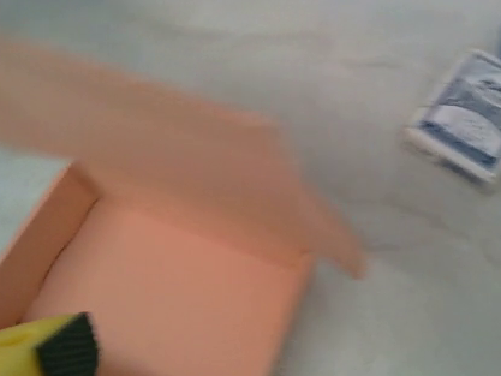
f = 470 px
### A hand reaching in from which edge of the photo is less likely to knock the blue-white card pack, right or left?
left

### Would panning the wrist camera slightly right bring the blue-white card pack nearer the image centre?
yes

